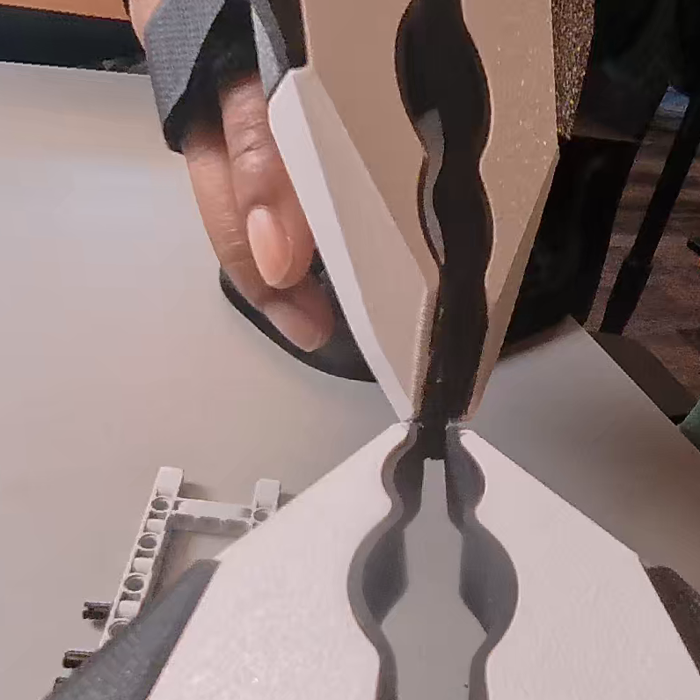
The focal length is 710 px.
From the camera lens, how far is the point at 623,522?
26.0 centimetres

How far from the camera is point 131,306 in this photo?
34.4 centimetres

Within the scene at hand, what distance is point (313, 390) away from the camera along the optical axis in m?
0.31

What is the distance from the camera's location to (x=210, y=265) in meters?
0.38

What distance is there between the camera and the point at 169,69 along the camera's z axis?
0.576 ft
